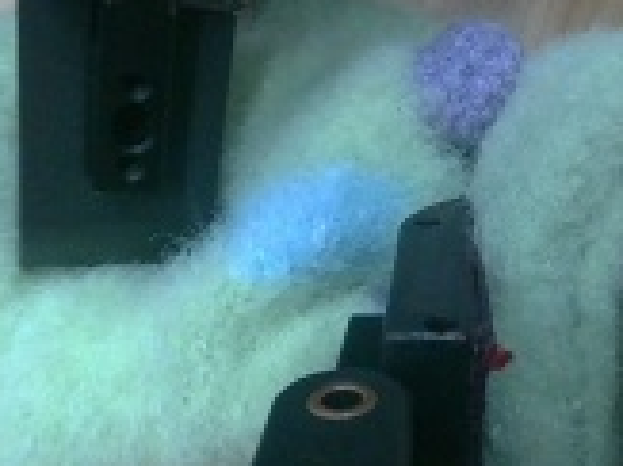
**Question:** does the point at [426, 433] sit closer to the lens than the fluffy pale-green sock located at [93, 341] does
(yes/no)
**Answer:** Yes.

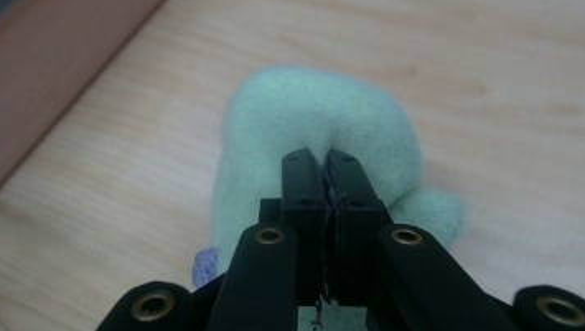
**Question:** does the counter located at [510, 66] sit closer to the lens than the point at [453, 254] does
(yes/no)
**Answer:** No.

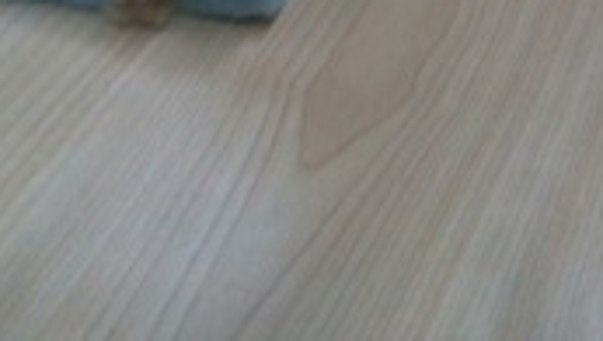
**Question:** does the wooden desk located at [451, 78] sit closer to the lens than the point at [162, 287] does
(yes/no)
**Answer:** No.

